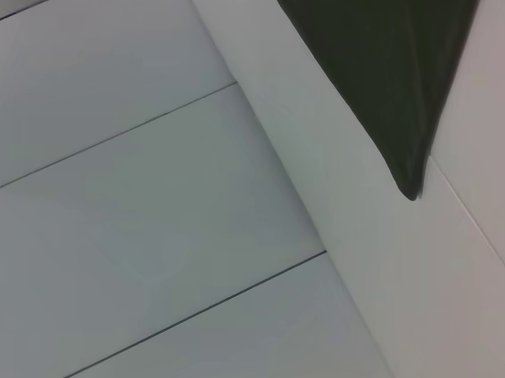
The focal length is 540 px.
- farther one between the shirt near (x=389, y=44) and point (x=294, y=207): point (x=294, y=207)
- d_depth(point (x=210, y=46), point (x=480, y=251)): 74.2 cm
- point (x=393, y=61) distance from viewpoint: 35.2 cm
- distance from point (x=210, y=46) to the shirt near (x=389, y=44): 81.5 cm
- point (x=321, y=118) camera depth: 60.8 cm
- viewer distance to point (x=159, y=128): 107.3 cm
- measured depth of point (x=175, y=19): 114.0 cm
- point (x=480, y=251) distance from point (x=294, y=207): 65.1 cm
